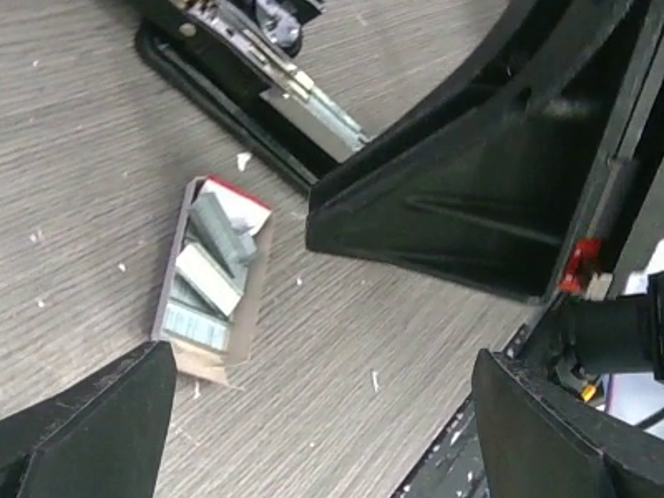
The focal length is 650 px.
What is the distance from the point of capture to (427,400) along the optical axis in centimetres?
38.0

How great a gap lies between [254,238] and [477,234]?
12.1 centimetres

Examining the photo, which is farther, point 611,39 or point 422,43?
point 422,43

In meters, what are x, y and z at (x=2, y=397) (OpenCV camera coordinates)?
(-0.105, 0.047, 0.204)

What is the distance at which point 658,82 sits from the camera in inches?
6.53

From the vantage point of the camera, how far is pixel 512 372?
0.12 meters

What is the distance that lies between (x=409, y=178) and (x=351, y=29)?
0.704 feet

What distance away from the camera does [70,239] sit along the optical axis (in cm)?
23.1

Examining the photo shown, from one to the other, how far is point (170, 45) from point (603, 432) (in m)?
0.23

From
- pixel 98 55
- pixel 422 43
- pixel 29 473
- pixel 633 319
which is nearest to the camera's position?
pixel 29 473

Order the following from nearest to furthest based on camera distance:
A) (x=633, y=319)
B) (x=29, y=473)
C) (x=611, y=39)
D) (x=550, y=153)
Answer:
1. (x=29, y=473)
2. (x=611, y=39)
3. (x=550, y=153)
4. (x=633, y=319)

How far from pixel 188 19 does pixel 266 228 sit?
95 mm

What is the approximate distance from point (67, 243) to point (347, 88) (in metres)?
0.19

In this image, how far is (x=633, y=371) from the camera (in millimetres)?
493

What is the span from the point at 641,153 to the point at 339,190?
0.305 ft

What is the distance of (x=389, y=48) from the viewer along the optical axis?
40.9cm

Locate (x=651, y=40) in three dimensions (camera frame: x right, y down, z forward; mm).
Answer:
(77, -50, 159)

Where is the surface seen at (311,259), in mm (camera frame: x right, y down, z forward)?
(-10, 6, 324)

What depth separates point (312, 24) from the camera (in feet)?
1.17

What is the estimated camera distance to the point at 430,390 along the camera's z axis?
383 mm

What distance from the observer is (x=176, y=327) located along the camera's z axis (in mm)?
251

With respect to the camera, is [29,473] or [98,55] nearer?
[29,473]

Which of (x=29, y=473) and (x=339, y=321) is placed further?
(x=339, y=321)
